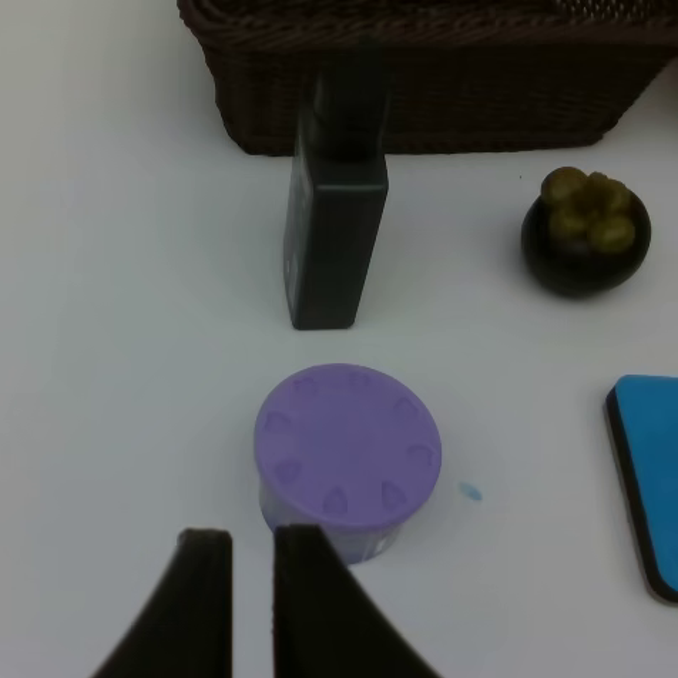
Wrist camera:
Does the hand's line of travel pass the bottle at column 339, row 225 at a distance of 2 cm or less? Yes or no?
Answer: No.
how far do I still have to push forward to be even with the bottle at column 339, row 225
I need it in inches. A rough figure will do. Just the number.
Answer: 11
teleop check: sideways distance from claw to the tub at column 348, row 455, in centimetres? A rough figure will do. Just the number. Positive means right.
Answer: +5
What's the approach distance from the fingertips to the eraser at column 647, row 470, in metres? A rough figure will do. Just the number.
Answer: 0.24
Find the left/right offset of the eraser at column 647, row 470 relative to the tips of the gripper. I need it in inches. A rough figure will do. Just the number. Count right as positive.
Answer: +7
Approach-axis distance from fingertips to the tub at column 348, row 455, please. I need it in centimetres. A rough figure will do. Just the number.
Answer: 20
